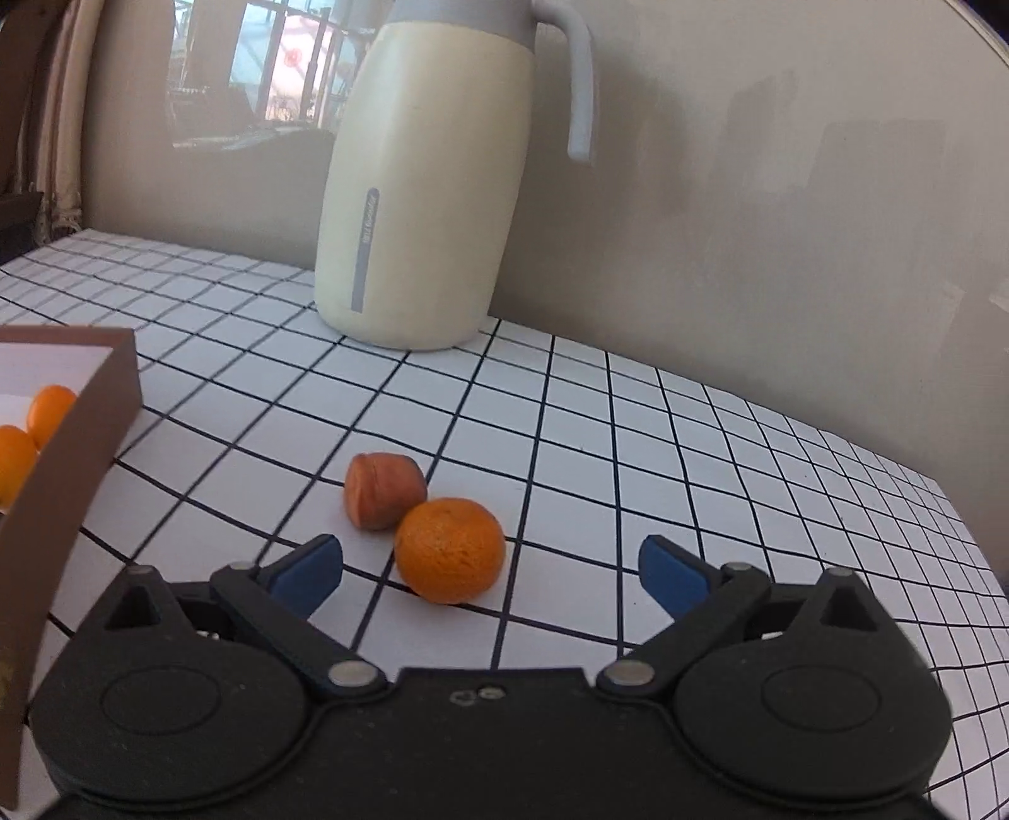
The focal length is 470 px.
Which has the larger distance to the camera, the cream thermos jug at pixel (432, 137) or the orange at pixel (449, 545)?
the cream thermos jug
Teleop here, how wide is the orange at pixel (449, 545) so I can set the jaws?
1.5 in
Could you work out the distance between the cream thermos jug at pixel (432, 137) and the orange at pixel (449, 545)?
8.7 in
